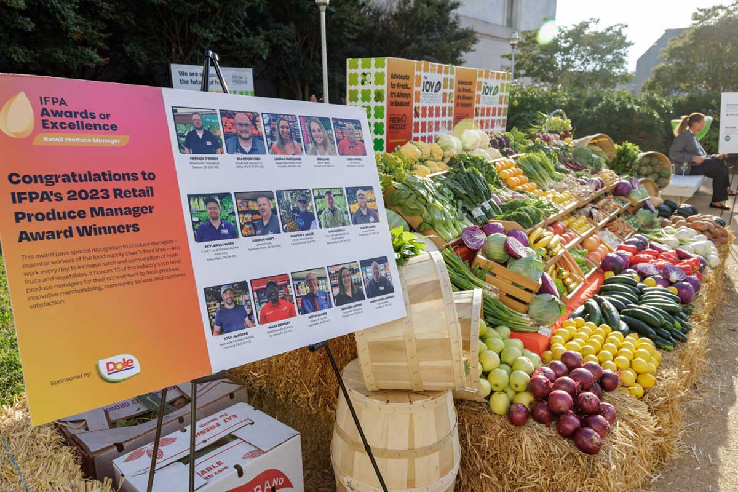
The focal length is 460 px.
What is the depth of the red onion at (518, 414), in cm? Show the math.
Opposite edges: (518, 403), (518, 426)
True span ~ 14.2 cm
Span in the image = 426 - 403 = 23 px
Depth = focal length * true span / span in the image = 460 * 14.2 / 23 = 284.0 cm
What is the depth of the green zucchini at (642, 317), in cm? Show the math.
Opposite edges: (624, 308), (663, 324)
True span ~ 36.8 cm
Span in the image = sqrt((663 - 624)**2 + (324 - 308)**2) = 42 px
Depth = focal length * true span / span in the image = 460 * 36.8 / 42 = 403.0 cm
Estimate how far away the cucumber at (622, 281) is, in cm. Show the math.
Opposite edges: (603, 280), (638, 283)
True span ~ 36.4 cm
Span in the image = sqrt((638 - 603)**2 + (283 - 280)**2) = 35 px
Depth = focal length * true span / span in the image = 460 * 36.4 / 35 = 478.4 cm
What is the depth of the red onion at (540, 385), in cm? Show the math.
Opposite edges: (539, 374), (539, 398)
True span ~ 15.0 cm
Span in the image = 398 - 374 = 24 px
Depth = focal length * true span / span in the image = 460 * 15.0 / 24 = 287.5 cm
